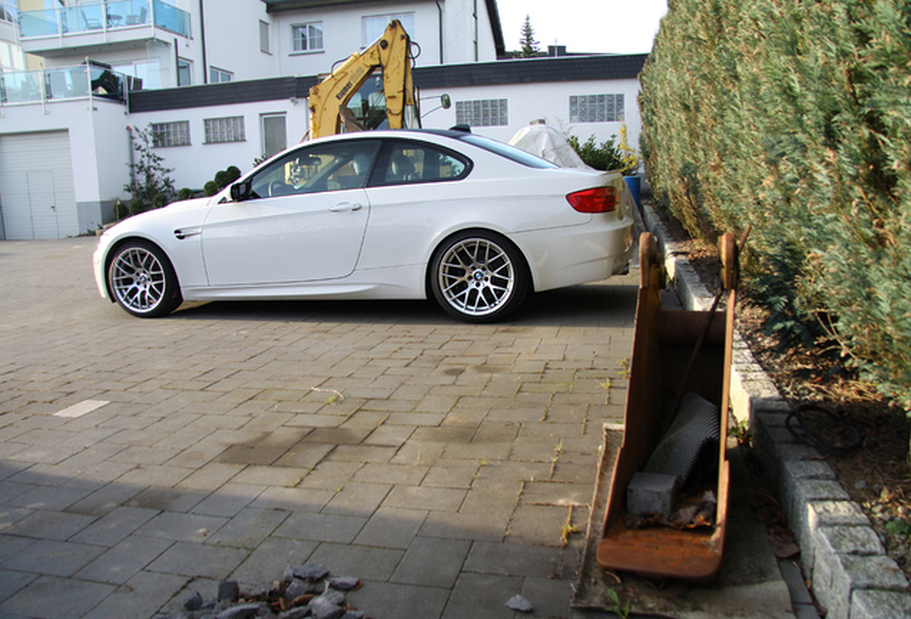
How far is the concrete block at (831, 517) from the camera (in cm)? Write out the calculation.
Edge pixels: (804, 568), (870, 521)
Physical span ≈ 26.5 cm
Span in pixels = √((870 - 804)² + (568 - 521)²) = 81 px
Focal length ≈ 720 px
Distance = focal length · physical span / span in pixels = 720 · 26.5 / 81 = 235.6 cm
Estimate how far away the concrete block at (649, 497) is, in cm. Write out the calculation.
Edge pixels: (626, 494), (676, 494)
Physical span ≈ 17.9 cm
Span in pixels = 676 - 626 = 50 px
Distance = focal length · physical span / span in pixels = 720 · 17.9 / 50 = 257.8 cm
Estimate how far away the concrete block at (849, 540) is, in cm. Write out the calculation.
Edge pixels: (814, 540), (879, 540)
Physical span ≈ 19.9 cm
Span in pixels = 879 - 814 = 65 px
Distance = focal length · physical span / span in pixels = 720 · 19.9 / 65 = 220.4 cm
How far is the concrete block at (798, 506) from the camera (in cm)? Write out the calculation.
Edge pixels: (787, 520), (841, 486)
Physical span ≈ 22.3 cm
Span in pixels = √((841 - 787)² + (520 - 486)²) = 64 px
Distance = focal length · physical span / span in pixels = 720 · 22.3 / 64 = 250.9 cm
